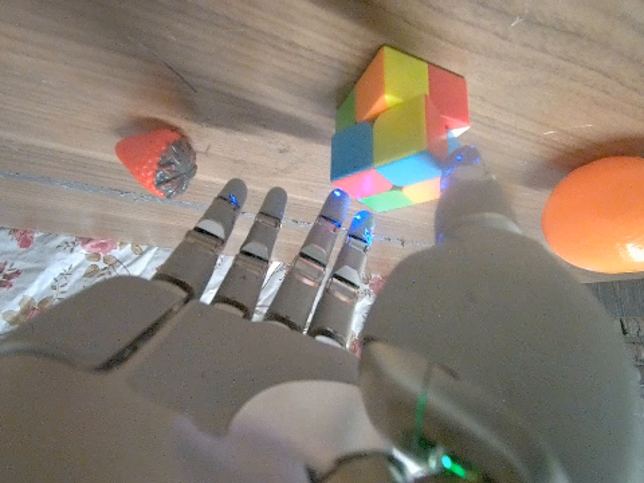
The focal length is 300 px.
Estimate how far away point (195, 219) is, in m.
0.38
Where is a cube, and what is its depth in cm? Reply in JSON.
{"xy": [401, 128], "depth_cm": 12.5}
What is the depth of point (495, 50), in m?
0.13
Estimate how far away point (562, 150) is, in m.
0.20
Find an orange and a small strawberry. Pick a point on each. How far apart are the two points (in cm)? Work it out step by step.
Orange: at (623, 216), depth ≈ 17.7 cm
Small strawberry: at (156, 156), depth ≈ 18.3 cm
Difference across the image ≈ 28.0 cm
Depth difference = 18.3 - 17.7 = 0.6 cm
Distance = √(difference across the image² + depth difference²) = √(28.0² + 0.6²) = 28.0 cm
